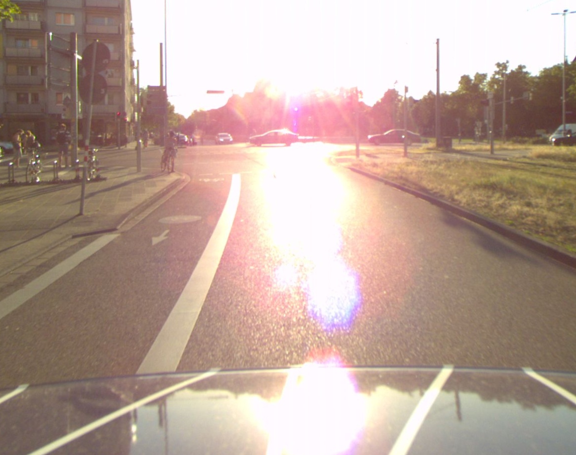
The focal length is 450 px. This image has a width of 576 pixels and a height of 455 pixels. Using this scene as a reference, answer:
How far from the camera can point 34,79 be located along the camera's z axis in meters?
44.2

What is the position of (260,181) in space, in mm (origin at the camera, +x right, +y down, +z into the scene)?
(-877, -1538, 14632)

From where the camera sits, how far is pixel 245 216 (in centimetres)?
894

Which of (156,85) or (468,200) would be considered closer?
(468,200)

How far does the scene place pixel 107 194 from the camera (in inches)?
462

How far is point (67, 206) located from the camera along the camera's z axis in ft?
32.9

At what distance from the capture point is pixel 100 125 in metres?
56.5

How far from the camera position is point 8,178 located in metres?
13.4

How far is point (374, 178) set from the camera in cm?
1338

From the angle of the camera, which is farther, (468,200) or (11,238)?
(468,200)

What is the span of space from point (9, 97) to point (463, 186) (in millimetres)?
48993

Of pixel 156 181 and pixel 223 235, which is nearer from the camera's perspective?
pixel 223 235

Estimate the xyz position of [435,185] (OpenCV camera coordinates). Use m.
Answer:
(3.46, -1.02, 10.56)

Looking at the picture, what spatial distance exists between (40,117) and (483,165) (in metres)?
45.0

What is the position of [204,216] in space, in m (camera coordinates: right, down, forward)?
(-1.63, -0.26, 9.03)

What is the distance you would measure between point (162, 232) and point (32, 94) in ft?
155

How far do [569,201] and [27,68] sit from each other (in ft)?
172

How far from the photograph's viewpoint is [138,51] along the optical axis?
68.7 m

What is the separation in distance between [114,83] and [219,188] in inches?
1559

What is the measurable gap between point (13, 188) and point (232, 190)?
6.55 metres

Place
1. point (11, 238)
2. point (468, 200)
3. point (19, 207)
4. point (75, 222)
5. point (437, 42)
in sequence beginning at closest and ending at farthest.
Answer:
1. point (11, 238)
2. point (75, 222)
3. point (468, 200)
4. point (19, 207)
5. point (437, 42)

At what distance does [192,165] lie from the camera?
849 inches

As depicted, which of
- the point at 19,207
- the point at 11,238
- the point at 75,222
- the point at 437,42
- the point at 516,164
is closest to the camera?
the point at 11,238
